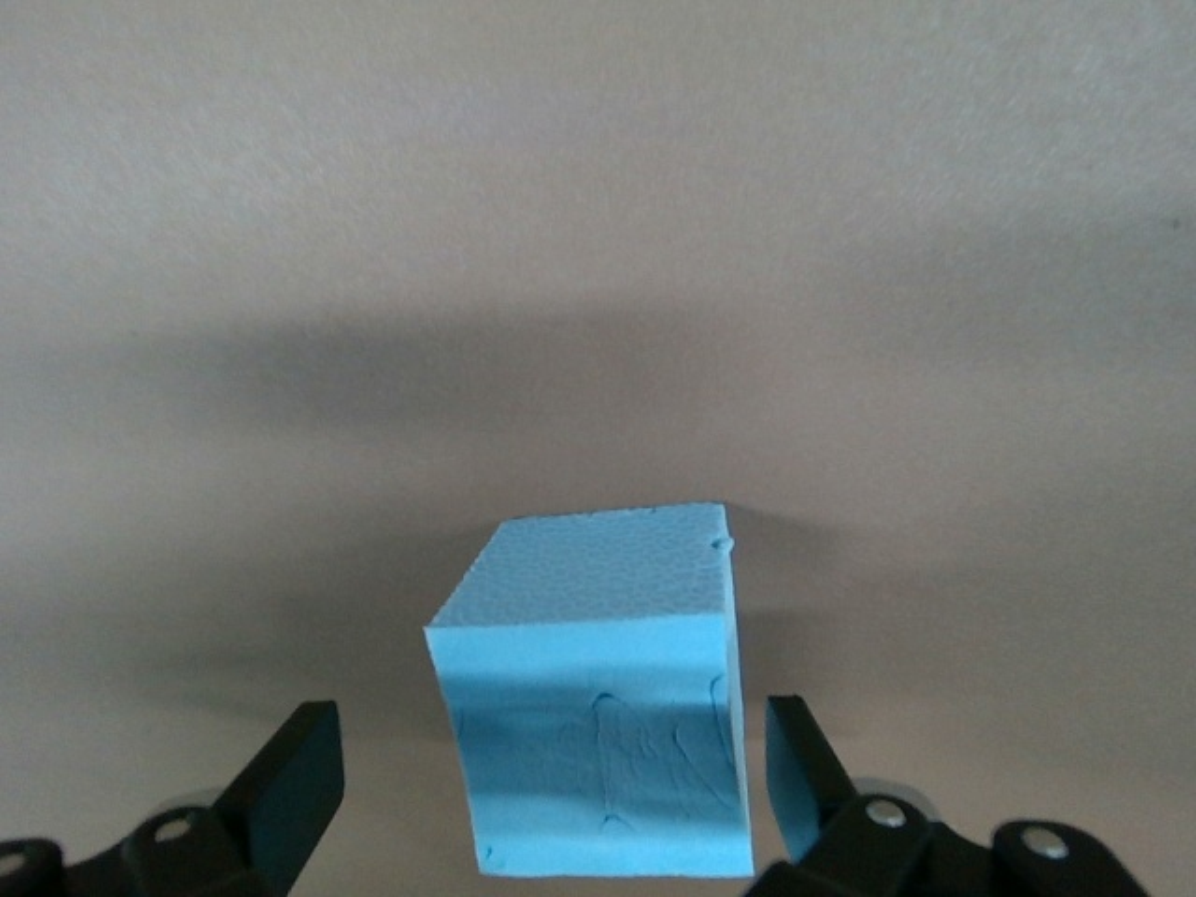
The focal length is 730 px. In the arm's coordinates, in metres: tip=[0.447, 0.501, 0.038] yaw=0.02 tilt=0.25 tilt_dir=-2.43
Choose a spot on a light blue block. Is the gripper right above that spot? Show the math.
Light blue block: pixel (583, 645)
Spot straight below the gripper: (555, 714)
Error right in the picture ≈ 0.013 m
Error up in the picture ≈ 0.033 m
Picture right, in the arm's axes = (cos(yaw), sin(yaw)) = (cos(0.02), sin(0.02)) = (1.000, 0.020)
Picture up, in the arm's axes = (-sin(yaw), cos(yaw)) = (-0.020, 1.000)
Move = error right · picture right + error up · picture up = 0.013 · (1.000, 0.020) + 0.033 · (-0.020, 1.000) = (0.012, 0.033) m
New position = tip + move = (0.447, 0.501) + (0.012, 0.033) = (0.459, 0.534) m
Length of the move = √(0.012² + 0.033²) = 0.035 m
Lined up (within 0.02 m)? 0.035 ≥ 0.02, so no
